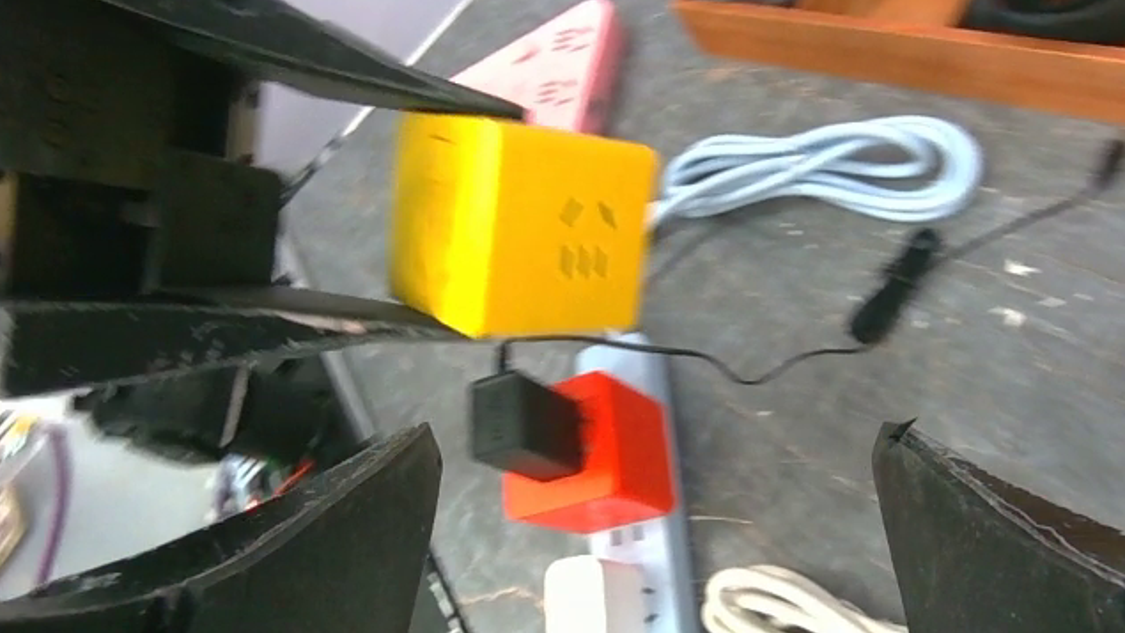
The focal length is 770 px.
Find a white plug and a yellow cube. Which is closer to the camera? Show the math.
White plug: pixel (597, 610), depth ≈ 33.1 cm
Yellow cube: pixel (525, 197), depth ≈ 20.8 cm
Depths: 20.8 < 33.1
Closer: yellow cube
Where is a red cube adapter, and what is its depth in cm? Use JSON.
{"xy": [619, 493], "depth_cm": 33.2}
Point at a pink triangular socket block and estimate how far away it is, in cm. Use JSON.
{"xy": [550, 73], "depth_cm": 51.2}
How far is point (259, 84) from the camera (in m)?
0.236
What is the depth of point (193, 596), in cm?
7.2
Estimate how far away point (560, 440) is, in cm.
32.3
